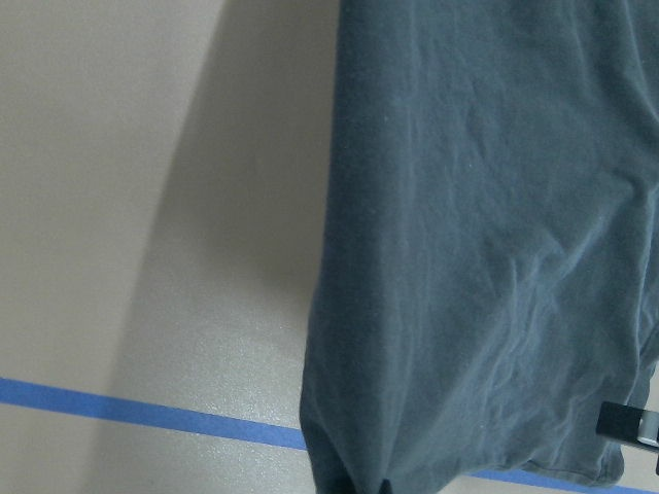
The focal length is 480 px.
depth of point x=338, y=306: 16 cm
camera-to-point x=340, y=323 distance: 16 cm
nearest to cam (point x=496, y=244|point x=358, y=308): Point x=358, y=308
